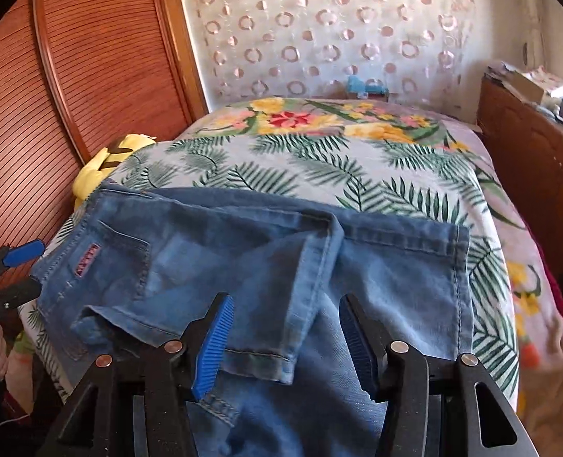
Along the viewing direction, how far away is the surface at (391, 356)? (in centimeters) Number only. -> 6.9
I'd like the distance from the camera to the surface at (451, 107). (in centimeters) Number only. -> 150.9
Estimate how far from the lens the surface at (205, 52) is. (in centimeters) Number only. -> 173.0
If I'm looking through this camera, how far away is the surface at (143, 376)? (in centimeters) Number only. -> 6.1
